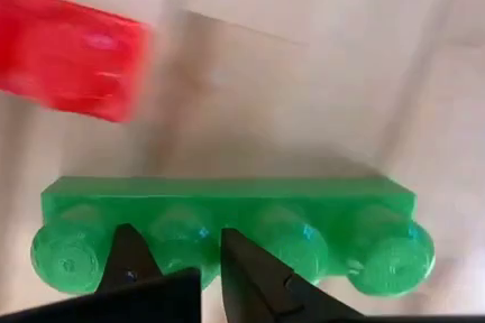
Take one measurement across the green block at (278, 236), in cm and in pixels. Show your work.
Real size ≈ 11.1 cm
Endpoints: (36, 236), (428, 236)
Apparent size = 428 - 36 = 392 px
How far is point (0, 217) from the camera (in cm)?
13.4
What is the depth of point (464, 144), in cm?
12.6
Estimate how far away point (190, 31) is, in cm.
11.5
